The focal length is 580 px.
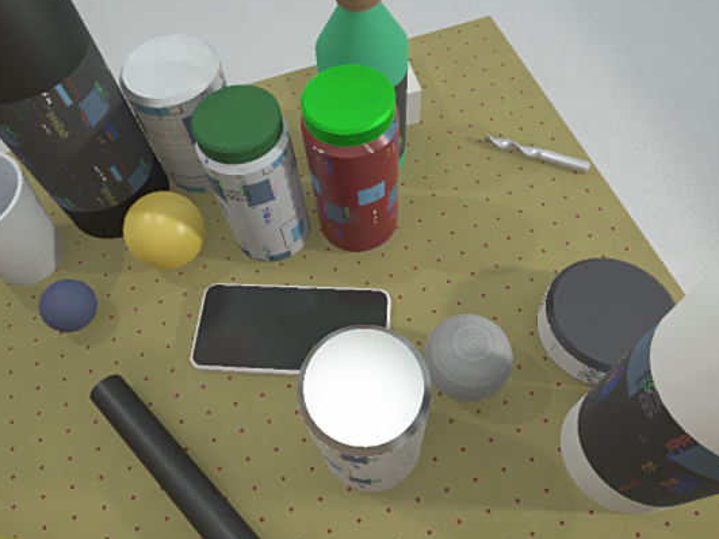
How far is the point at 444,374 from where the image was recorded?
361mm

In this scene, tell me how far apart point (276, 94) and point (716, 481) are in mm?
452

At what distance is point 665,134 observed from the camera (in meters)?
1.39

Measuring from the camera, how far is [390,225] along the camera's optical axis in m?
0.44

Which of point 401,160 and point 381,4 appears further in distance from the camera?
point 401,160

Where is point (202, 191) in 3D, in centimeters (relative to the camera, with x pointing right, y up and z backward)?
(-13.4, 6.6, -48.6)

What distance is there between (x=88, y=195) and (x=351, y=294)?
0.21m

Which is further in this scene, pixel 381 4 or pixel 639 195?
pixel 639 195

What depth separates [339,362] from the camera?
286 millimetres

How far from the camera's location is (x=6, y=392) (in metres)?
0.41

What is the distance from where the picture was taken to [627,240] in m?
0.45

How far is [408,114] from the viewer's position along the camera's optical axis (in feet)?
1.66

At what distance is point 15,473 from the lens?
1.268 ft

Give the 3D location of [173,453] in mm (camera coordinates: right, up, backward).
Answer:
(-119, -117, -366)

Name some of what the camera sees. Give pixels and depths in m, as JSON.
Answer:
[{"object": "jar", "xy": [252, 169], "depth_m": 0.353}, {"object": "phone", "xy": [276, 324], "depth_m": 0.422}, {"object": "ball", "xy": [164, 230], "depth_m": 0.411}]

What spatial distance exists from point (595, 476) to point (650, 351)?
11.9cm

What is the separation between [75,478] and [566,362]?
0.34m
